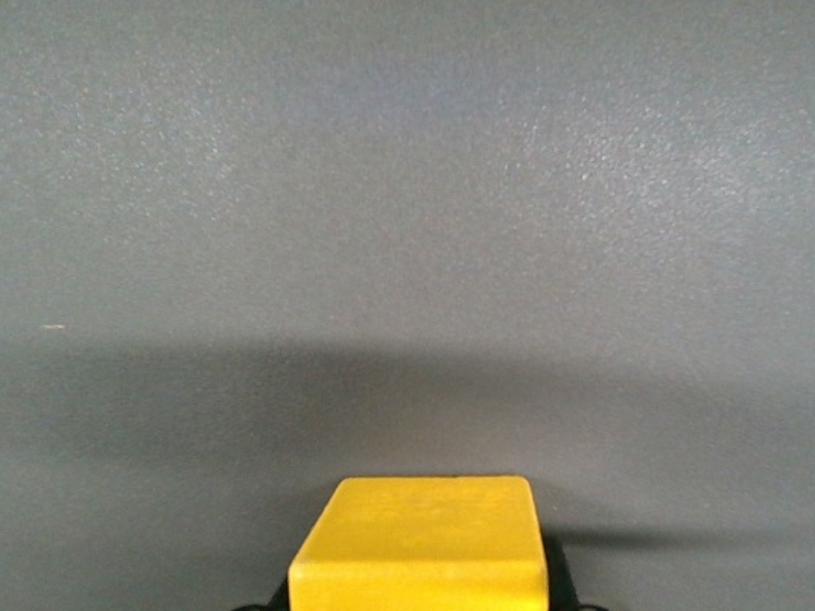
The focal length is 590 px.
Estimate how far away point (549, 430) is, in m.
0.154
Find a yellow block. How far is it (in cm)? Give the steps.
Location: (417, 576)
Edge pixels: (291, 602), (546, 602)
Apparent span = 546 - 291 = 255 px
Actual span ≈ 4.6 cm
Depth = focal length * actual span / apparent span = 590 * 4.6 / 255 = 10.6 cm
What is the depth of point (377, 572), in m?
0.105
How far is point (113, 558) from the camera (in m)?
0.162
